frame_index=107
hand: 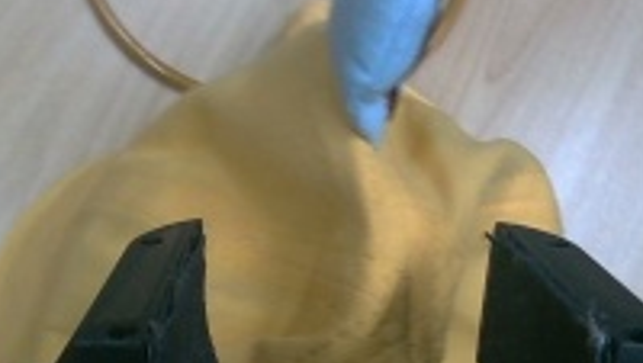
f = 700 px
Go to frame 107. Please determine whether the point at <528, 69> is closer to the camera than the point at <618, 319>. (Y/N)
N

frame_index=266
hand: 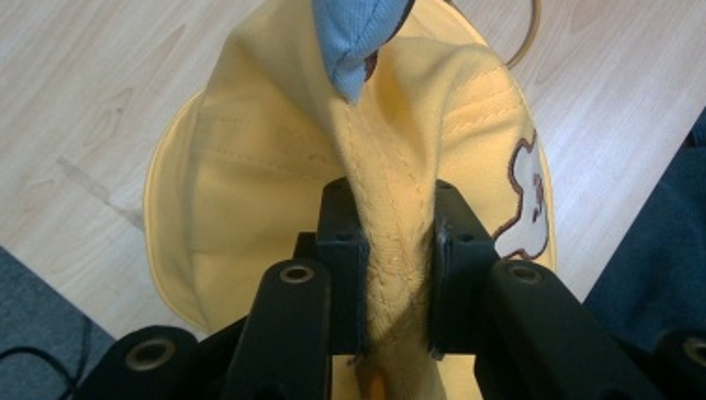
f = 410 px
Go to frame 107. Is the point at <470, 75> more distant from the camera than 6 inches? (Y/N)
Y

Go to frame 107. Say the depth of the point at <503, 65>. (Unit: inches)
Estimated at 11.4 inches.

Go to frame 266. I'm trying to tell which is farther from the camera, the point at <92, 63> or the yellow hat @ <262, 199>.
The point at <92, 63>, I'd say.

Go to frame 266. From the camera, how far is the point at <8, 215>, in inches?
I'd estimate 12.9 inches.

